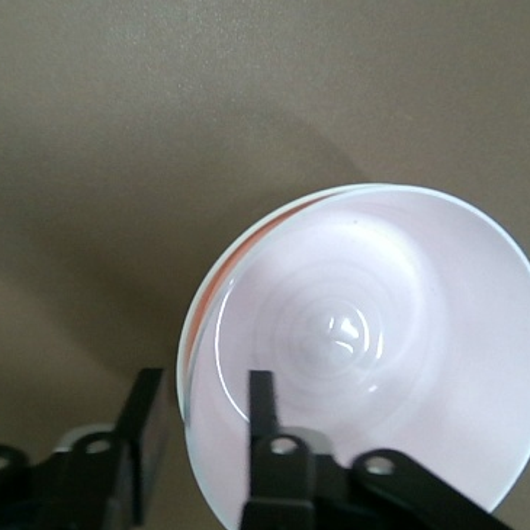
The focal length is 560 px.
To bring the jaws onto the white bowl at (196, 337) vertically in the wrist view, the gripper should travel 0.9 centimeters up.
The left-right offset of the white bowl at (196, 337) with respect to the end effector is 0.5 centimeters left.
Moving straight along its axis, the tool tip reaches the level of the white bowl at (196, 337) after 3.0 centimeters.
